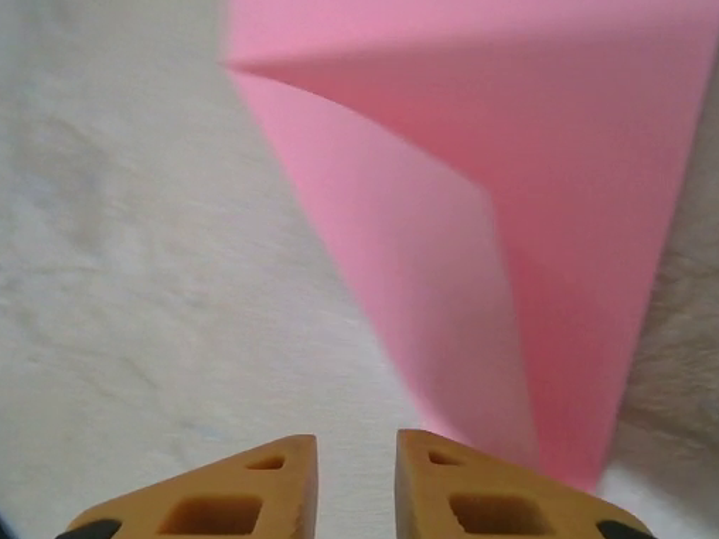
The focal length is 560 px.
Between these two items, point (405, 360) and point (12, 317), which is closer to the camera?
point (405, 360)

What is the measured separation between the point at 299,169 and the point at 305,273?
0.024 m

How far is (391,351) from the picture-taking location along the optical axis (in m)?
0.121

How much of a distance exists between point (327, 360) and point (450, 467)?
0.058 metres

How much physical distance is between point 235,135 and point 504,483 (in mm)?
100

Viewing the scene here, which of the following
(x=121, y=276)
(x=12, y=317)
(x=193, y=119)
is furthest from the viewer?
(x=12, y=317)

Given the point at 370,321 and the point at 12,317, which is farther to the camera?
the point at 12,317

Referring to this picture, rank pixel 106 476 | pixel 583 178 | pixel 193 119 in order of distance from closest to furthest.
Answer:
pixel 583 178 → pixel 193 119 → pixel 106 476

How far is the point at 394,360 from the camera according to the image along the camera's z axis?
0.121 meters

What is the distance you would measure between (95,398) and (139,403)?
0.097 ft

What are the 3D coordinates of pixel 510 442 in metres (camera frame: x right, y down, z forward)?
(0.029, 0.033, 0.108)

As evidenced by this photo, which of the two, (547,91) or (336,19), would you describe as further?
(336,19)

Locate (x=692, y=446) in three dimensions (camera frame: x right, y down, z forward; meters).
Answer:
(0.053, 0.028, 0.090)

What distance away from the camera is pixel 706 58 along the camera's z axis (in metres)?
0.078

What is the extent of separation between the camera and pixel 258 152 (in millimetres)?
132

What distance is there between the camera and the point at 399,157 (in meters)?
0.110

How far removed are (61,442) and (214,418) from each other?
10.9 cm

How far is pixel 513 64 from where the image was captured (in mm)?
93

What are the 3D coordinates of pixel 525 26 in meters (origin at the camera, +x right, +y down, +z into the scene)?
(0.027, -0.040, 0.091)

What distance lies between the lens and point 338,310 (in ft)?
0.418

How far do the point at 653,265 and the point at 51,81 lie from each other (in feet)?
0.606

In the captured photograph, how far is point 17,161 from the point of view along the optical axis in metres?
0.204

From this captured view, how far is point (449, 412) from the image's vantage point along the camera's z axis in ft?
0.378
